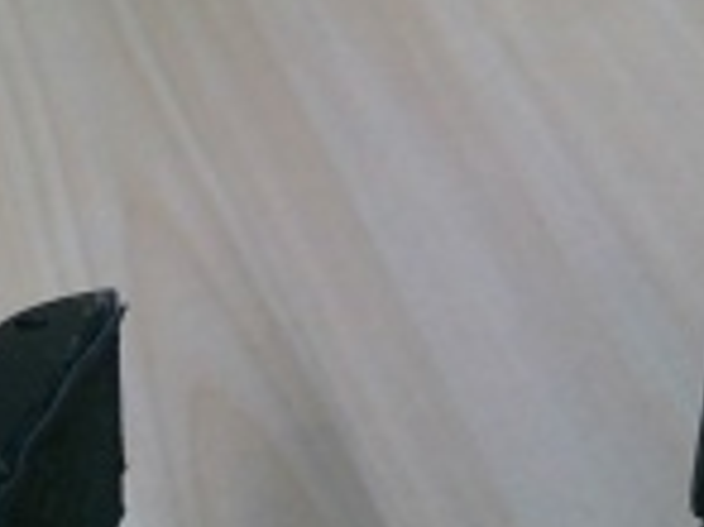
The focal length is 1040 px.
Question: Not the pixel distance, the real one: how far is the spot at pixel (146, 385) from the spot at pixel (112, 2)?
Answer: I'd say 8.9 centimetres.

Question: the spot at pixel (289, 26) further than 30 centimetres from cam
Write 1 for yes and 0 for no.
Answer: 0

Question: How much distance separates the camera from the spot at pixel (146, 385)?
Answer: It's 17.4 centimetres away.

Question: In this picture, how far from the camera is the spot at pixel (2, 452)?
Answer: Its depth is about 7.1 centimetres.

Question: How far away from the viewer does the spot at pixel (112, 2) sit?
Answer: I'd estimate 21.9 centimetres.

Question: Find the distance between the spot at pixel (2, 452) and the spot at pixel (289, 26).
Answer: Roughly 15.8 centimetres in a straight line.

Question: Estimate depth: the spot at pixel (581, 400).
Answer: 17.4 centimetres, roughly.

